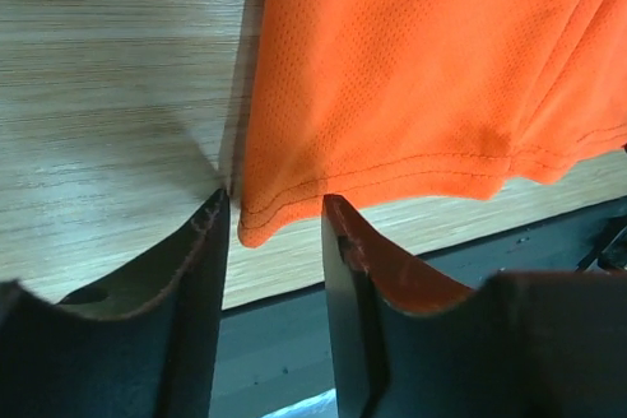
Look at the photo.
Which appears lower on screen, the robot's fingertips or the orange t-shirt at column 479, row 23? the robot's fingertips
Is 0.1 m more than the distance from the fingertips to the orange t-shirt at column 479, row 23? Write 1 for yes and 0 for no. 1
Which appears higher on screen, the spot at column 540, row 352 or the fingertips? the fingertips
